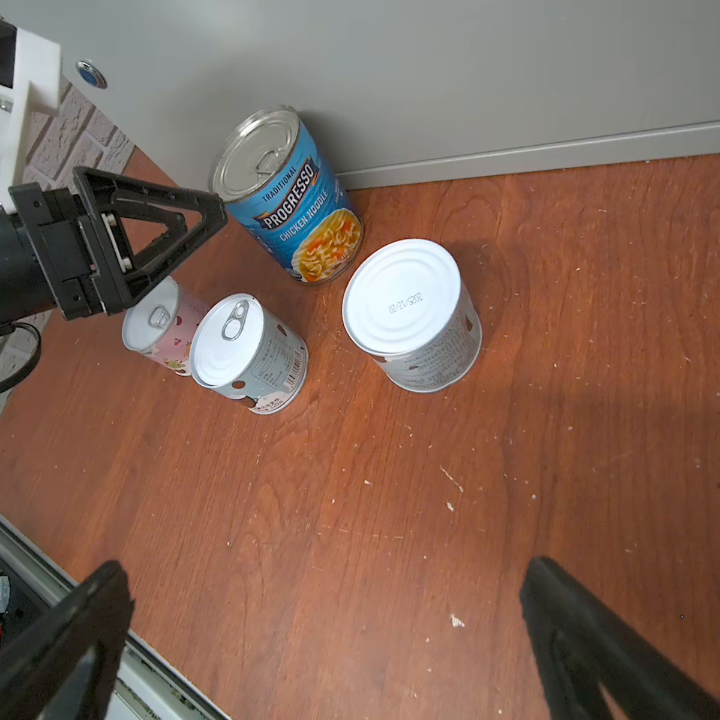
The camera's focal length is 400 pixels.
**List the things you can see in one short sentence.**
There are four cans, a black robotic gripper at the left, and dark gripper fingers at the bottom corners.

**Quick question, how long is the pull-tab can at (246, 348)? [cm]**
9.7 centimeters

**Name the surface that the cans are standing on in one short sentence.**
The cans are on a reddish-brown wood-grain surface.

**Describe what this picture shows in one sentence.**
A blue soup can and three smaller cans stand near a grey panel, with a black robotic gripper reaching in from the left.

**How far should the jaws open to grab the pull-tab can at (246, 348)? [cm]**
6.9 centimeters

